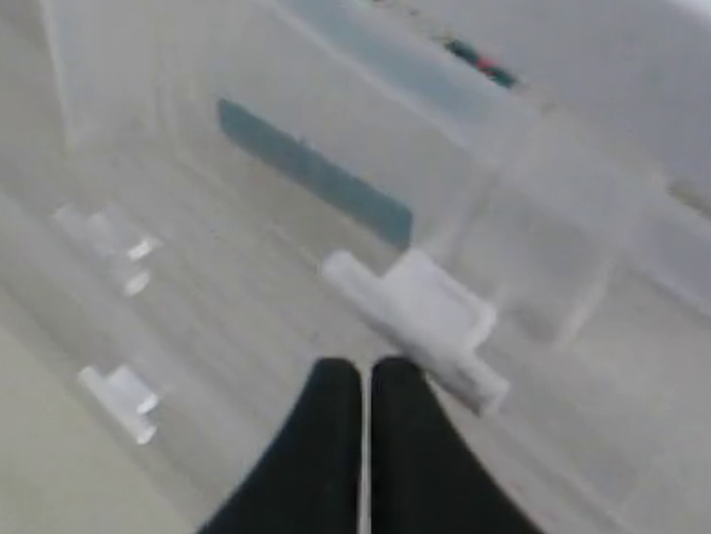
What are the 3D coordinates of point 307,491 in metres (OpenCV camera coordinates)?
(-0.004, 0.020, 0.085)

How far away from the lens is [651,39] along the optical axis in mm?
75

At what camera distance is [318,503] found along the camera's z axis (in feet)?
0.272

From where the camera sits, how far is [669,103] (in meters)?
0.077

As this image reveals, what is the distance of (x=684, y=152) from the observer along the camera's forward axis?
0.079 meters

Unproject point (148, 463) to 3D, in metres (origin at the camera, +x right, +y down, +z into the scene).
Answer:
(-0.064, 0.060, 0.289)

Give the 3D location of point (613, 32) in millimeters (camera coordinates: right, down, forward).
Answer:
(23, -20, 77)

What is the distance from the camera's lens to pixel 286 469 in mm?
89

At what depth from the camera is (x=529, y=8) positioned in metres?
0.081

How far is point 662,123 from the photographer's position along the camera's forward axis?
0.258ft

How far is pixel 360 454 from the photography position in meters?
0.098

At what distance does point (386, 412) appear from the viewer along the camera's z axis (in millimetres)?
101
